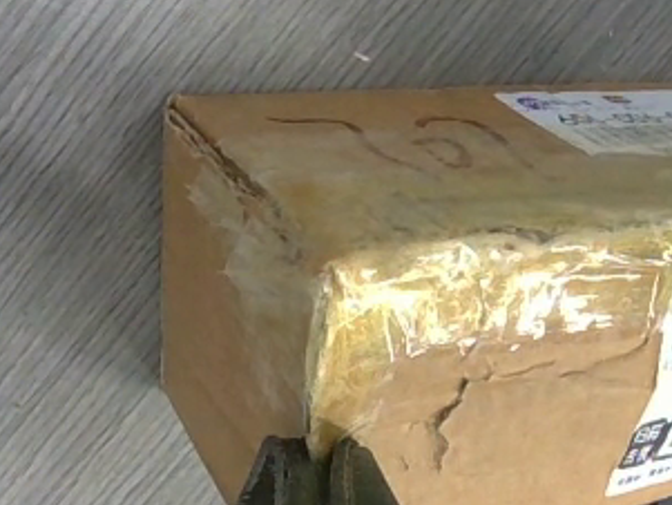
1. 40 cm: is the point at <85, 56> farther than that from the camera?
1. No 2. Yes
1. No
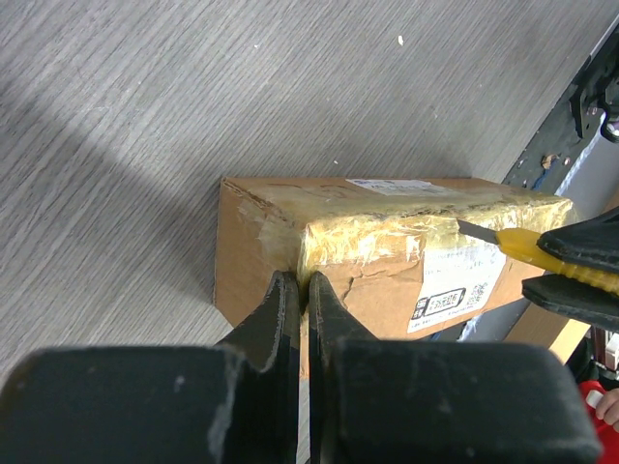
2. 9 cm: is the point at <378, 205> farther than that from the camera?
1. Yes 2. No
1. Yes
